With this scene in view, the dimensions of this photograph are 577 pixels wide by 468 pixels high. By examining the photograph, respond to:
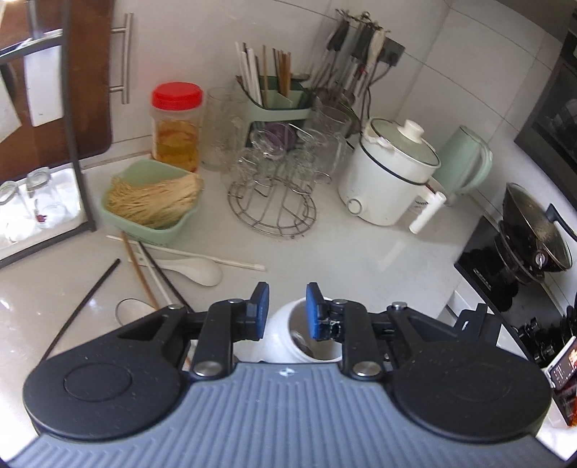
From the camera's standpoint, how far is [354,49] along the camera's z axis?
0.507m

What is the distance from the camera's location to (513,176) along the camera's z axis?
2.449 ft

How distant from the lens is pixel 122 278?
31.5 centimetres

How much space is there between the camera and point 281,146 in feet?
1.395

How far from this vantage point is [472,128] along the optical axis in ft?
2.698

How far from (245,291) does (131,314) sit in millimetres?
161

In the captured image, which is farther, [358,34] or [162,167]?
[358,34]

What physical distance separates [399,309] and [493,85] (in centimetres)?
109.9

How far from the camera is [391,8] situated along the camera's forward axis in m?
0.558

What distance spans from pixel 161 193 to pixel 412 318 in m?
0.351

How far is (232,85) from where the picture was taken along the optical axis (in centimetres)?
49.1

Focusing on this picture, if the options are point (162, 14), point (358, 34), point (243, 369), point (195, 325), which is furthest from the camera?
point (358, 34)

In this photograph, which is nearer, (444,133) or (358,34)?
(358,34)

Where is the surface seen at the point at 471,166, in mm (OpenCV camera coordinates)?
(546, -181, 655)

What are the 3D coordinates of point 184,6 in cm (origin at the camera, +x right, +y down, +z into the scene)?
(-17.5, -37.5, 31.6)

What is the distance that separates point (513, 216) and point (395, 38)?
2.147ft

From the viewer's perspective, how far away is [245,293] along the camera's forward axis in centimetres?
36.6

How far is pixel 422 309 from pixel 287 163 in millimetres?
371

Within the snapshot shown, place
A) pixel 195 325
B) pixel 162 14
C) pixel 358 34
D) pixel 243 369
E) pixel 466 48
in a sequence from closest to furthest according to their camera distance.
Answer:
pixel 243 369
pixel 195 325
pixel 162 14
pixel 358 34
pixel 466 48

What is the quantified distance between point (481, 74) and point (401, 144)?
73.3 centimetres

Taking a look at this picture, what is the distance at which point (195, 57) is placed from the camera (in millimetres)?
411

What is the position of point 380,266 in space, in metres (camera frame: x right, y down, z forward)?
(0.173, 0.074, 0.484)
